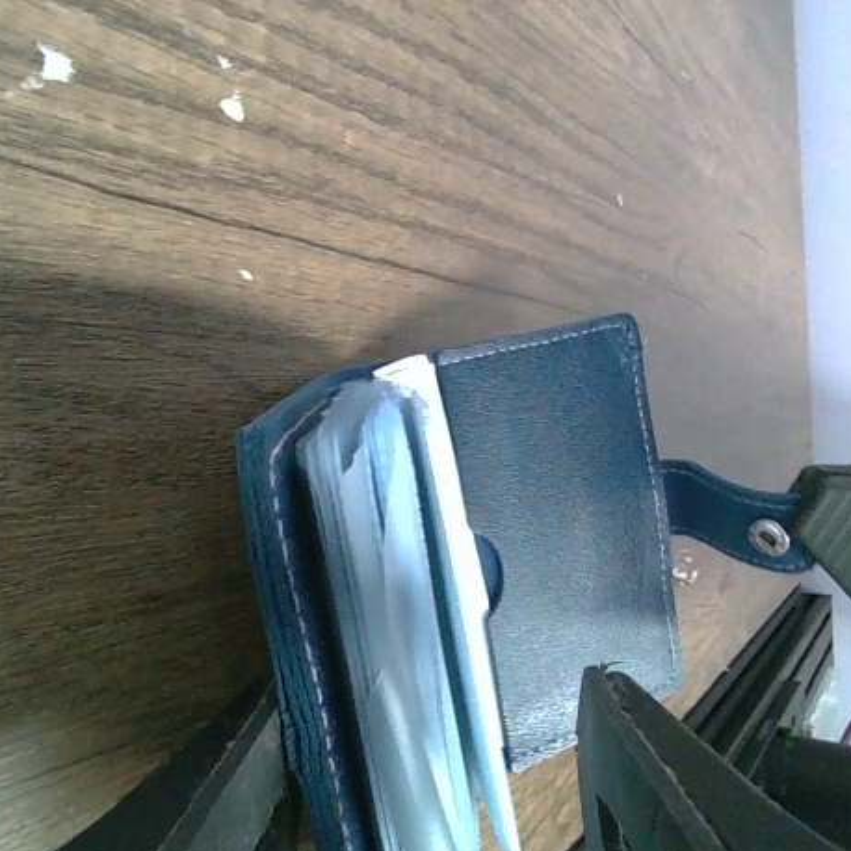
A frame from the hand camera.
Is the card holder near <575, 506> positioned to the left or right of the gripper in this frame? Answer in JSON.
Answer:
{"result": "right"}
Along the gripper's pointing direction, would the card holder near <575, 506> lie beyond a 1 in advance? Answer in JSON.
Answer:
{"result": true}
